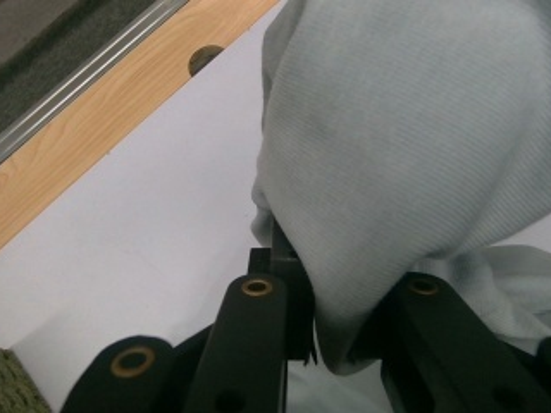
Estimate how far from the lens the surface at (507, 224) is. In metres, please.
0.07
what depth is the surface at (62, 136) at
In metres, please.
0.42
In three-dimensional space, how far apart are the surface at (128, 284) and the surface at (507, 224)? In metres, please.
0.34
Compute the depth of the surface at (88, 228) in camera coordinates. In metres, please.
0.37
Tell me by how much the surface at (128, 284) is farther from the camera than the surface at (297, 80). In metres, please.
0.27
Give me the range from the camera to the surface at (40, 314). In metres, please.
0.35
